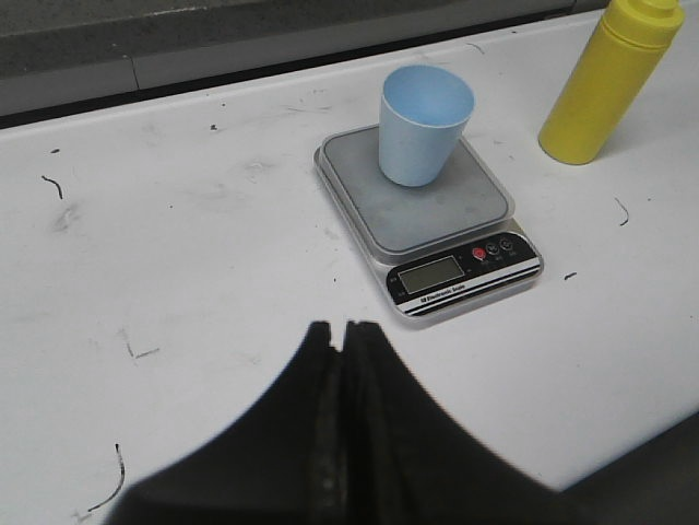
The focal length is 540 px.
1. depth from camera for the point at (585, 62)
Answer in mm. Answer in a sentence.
Looking through the camera, the point at (585, 62) is about 499 mm away.
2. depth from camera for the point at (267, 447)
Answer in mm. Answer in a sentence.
Looking through the camera, the point at (267, 447) is about 65 mm away.
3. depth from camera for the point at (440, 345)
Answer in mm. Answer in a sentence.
Looking through the camera, the point at (440, 345) is about 433 mm away.
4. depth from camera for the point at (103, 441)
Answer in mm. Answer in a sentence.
Looking through the camera, the point at (103, 441) is about 363 mm away.
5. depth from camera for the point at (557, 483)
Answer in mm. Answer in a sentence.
Looking through the camera, the point at (557, 483) is about 379 mm away.
